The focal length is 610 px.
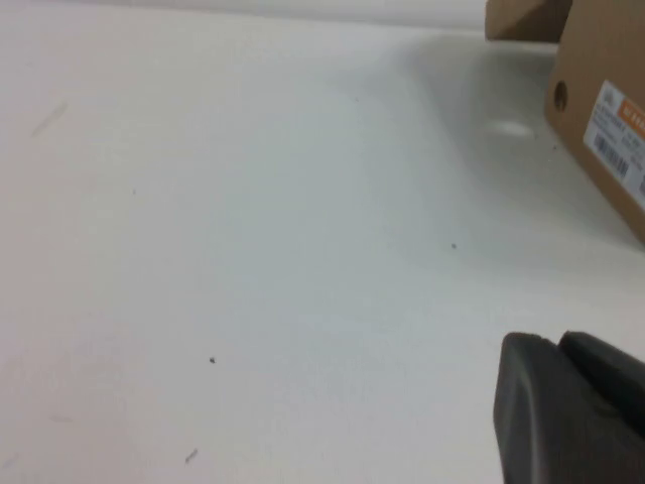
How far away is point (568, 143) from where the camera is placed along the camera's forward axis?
48.3cm

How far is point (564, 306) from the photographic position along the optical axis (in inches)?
13.18

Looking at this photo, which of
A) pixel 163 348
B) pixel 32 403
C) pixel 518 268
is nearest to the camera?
pixel 32 403

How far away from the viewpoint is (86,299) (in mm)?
307

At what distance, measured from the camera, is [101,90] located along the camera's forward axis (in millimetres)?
504

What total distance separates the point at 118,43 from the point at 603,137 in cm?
43.4

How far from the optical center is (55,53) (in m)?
0.553

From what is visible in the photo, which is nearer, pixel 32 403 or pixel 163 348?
pixel 32 403

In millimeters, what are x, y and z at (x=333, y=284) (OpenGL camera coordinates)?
(8, -16, -333)

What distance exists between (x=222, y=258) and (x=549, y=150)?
28.9 centimetres

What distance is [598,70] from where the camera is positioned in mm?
446

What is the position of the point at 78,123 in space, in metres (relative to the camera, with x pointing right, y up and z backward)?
(-0.178, 0.098, -0.457)

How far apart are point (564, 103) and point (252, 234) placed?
0.292m

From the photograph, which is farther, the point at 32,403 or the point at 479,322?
the point at 479,322

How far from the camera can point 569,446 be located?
0.070 meters

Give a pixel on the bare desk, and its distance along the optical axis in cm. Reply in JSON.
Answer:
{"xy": [253, 253], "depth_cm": 34.9}

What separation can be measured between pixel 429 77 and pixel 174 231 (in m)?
0.339

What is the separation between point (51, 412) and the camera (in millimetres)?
253
